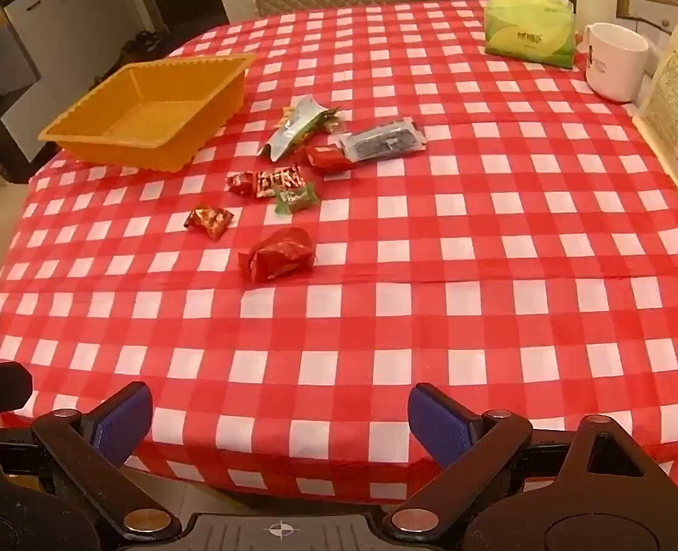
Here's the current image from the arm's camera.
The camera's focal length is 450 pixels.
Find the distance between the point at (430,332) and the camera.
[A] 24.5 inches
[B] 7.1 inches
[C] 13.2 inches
C
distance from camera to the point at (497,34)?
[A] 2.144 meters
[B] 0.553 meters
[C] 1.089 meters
B
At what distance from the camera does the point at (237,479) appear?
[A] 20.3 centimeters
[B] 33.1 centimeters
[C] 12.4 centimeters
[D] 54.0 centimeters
B
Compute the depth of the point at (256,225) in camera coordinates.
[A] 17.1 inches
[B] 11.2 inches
A
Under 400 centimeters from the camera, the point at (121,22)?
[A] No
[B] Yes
B
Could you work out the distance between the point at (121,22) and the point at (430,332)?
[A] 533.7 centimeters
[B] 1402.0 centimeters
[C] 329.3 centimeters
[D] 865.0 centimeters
C
